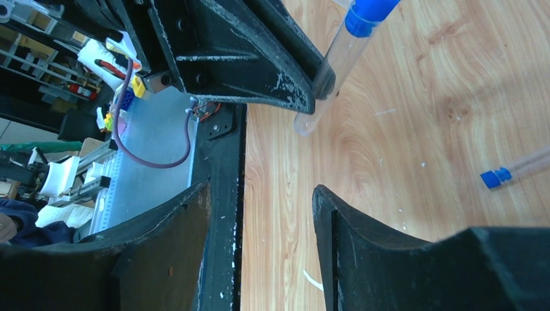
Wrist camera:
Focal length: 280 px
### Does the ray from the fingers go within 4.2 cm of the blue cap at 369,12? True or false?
False

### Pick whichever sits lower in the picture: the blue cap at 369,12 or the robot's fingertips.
The robot's fingertips

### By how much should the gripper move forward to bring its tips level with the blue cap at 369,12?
About 9 mm

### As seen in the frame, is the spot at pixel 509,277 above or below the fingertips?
Below

